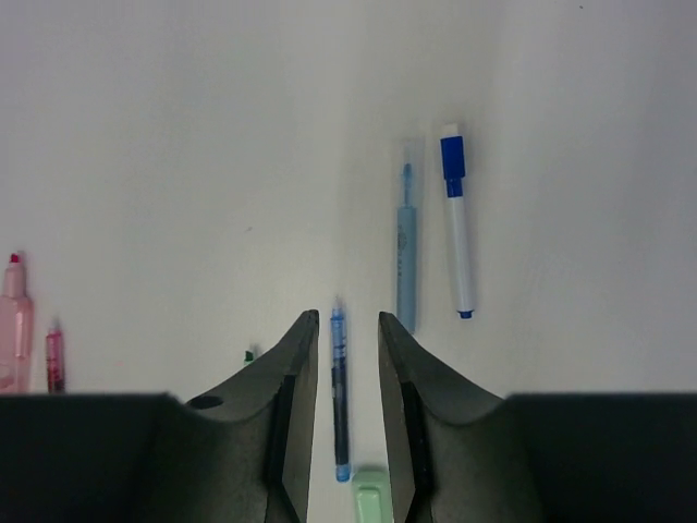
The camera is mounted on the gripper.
How far is the teal pen at column 406, row 245 away from the white pen at column 456, row 217?
A) 1.0 cm
B) 5.9 cm
C) 1.8 cm
D) 3.3 cm
-> D
What's the straight distance from the dark blue pen at column 339, row 392 over to the spot at column 322, row 330?
A) 4.1 cm
B) 5.9 cm
-> A
Find the distance between the teal pen at column 406, row 245 and the camera.
A) 25.1 cm
B) 12.2 cm
C) 51.6 cm
-> A
How far away does the spot at column 154, row 87 sit from the point where this was shot?
A) 39.5 cm
B) 27.4 cm
-> B
